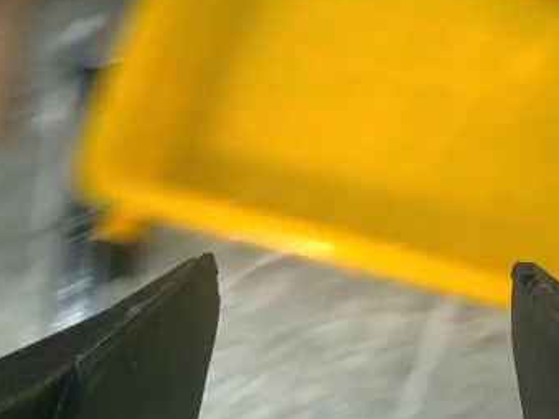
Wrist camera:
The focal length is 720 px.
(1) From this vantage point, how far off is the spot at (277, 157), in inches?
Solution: It's about 13.4 inches away.
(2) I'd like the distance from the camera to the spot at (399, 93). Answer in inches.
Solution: Its depth is about 13.2 inches.
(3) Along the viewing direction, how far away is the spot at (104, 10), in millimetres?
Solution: About 380 millimetres.
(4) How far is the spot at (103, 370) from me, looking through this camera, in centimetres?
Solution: 9.6 centimetres, roughly.
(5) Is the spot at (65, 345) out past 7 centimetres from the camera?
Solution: yep
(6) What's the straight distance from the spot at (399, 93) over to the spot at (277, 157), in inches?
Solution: Roughly 2.6 inches.
